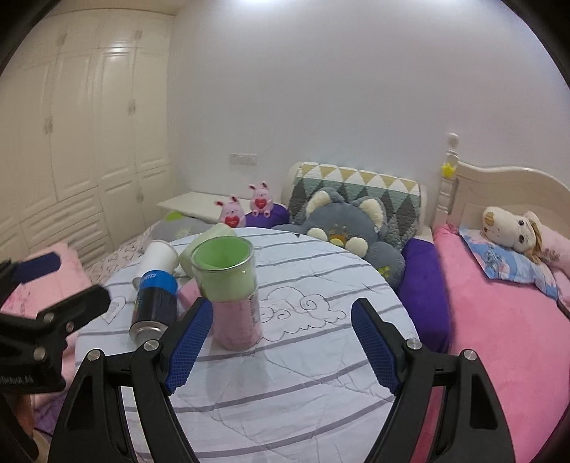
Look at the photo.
| the pale green cup at column 226, row 259 est. width | 6.2 cm. |
| the white paper cup at column 161, row 256 depth (from camera) | 33.8 cm. |
